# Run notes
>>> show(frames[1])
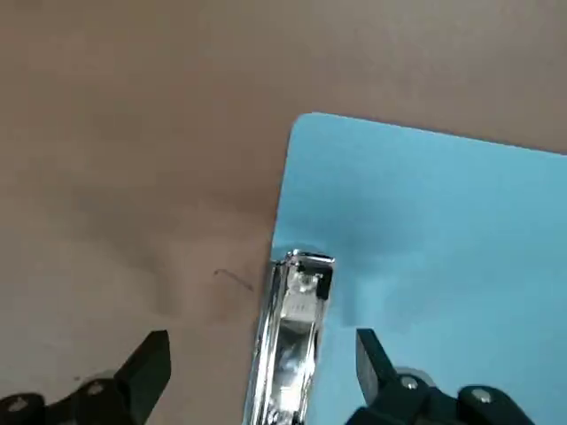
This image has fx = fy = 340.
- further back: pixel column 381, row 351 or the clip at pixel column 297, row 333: clip at pixel column 297, row 333
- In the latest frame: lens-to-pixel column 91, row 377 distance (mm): 169
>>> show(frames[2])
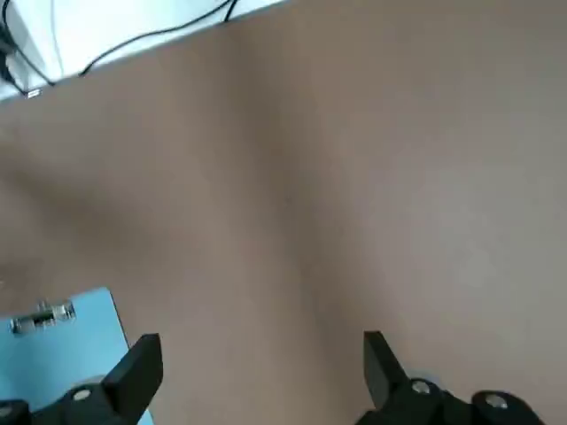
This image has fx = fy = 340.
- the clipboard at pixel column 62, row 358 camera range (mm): 558
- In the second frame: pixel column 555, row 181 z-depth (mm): 566
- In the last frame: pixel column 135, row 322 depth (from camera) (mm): 558
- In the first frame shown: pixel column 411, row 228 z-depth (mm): 154
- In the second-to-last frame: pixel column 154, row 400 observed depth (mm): 124
